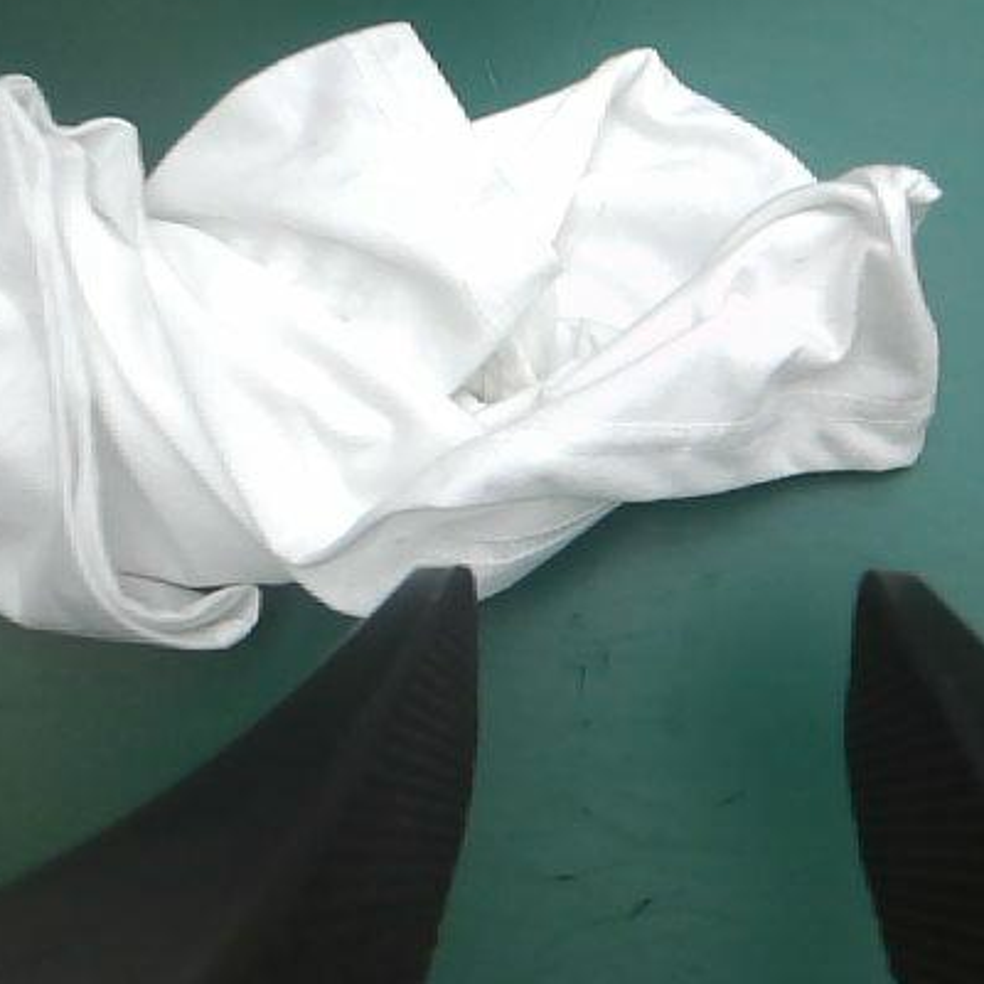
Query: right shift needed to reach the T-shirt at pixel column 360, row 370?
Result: No
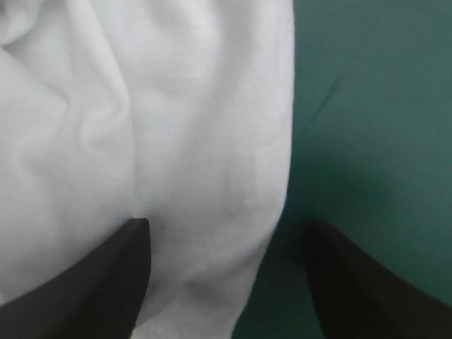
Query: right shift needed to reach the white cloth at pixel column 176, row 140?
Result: No
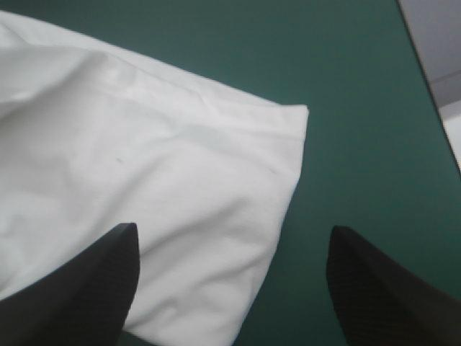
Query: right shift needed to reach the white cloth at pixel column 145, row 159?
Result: No
